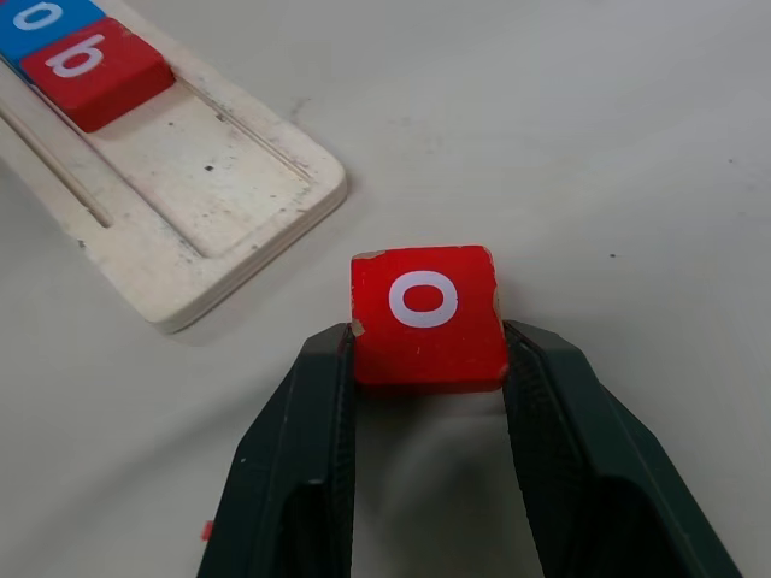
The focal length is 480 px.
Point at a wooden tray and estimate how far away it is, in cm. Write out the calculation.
Location: (206, 205)
Edge pixels: (63, 228), (228, 82)
Size in the image = sqrt((228 - 63)**2 + (228 - 82)**2) = 220 px
True size ~ 6.0 cm
Distance from the camera = focal length * true size / size in the image = 480 * 6.0 / 220 = 13.1 cm
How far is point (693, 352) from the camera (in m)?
0.095
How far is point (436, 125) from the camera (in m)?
0.129
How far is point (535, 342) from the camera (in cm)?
8.1
